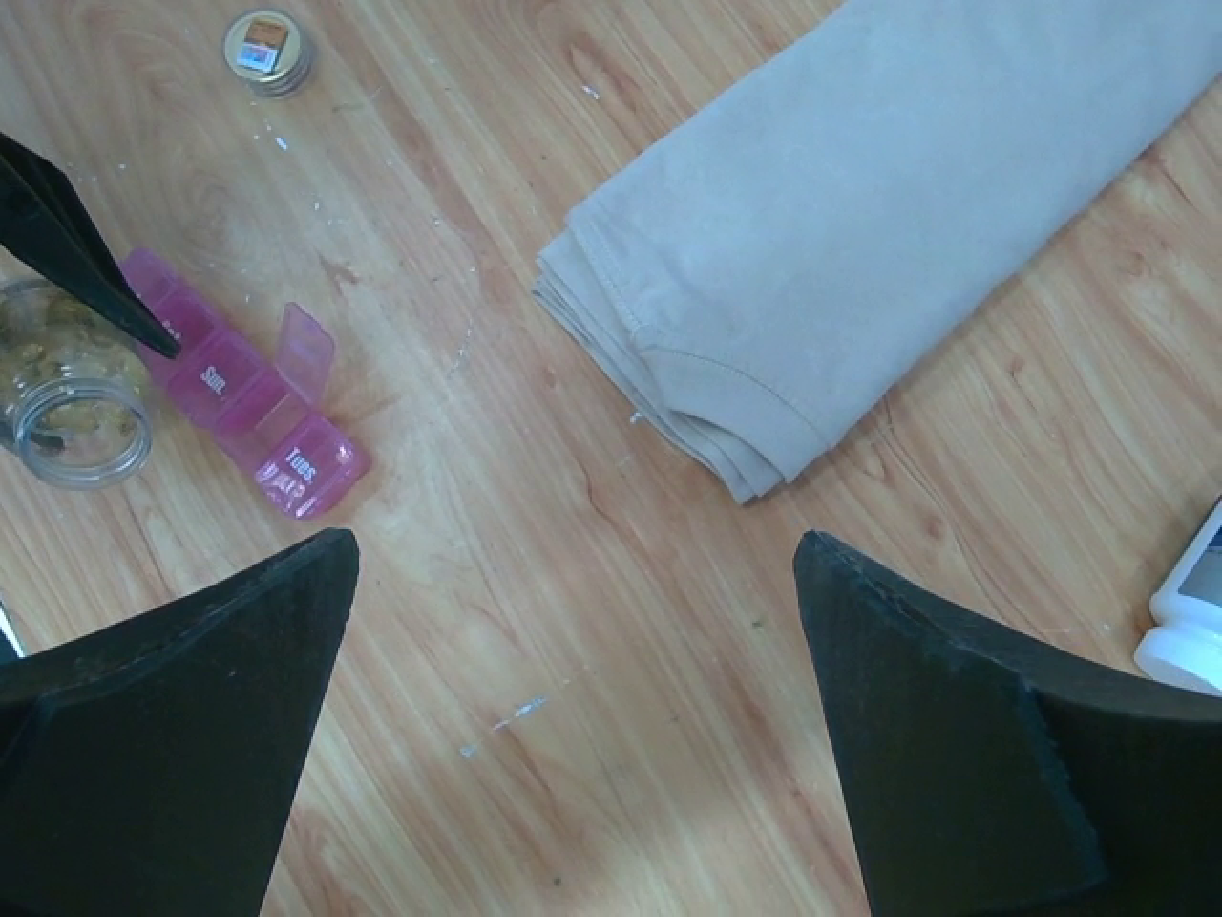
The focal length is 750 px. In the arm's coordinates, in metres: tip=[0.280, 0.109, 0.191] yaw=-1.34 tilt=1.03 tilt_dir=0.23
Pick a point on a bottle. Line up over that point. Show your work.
Bottle: pixel (73, 377)
Going straight down, the gripper lands at: (589, 566)
Error right in the picture ≈ -0.168 m
Error up in the picture ≈ 0.058 m
Picture right, in the arm's axes = (cos(yaw), sin(yaw)) = (cos(-1.34), sin(-1.34)) = (0.229, -0.973)
Picture up, in the arm's axes = (-sin(yaw), cos(yaw)) = (0.973, 0.229)
Move = error right · picture right + error up · picture up = -0.168 · (0.229, -0.973) + 0.058 · (0.973, 0.229) = (0.018, 0.177) m
New position = tip + move = (0.280, 0.109) + (0.018, 0.177) = (0.298, 0.286) m
Length of the move = √(0.018² + 0.177²) = 0.178 m
Lined up to begin with (within 0.02 m)? 0.178 ≥ 0.02, so no
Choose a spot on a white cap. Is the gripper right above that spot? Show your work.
White cap: pixel (1177, 654)
Going straight down, the gripper lands at: (589, 566)
Error right in the picture ≈ 0.230 m
Error up in the picture ≈ -0.035 m
Picture right, in the arm's axes = (cos(yaw), sin(yaw)) = (cos(-1.34), sin(-1.34)) = (0.229, -0.973)
Picture up, in the arm's axes = (-sin(yaw), cos(yaw)) = (0.973, 0.229)
Move = error right · picture right + error up · picture up = 0.230 · (0.229, -0.973) + (-0.035) · (0.973, 0.229) = (0.019, -0.232) m
New position = tip + move = (0.280, 0.109) + (0.019, -0.232) = (0.299, -0.123) m
Length of the move = √(0.019² + (-0.232)²) = 0.233 m
Lined up (within 0.02 m)? 0.233 ≥ 0.02, so no
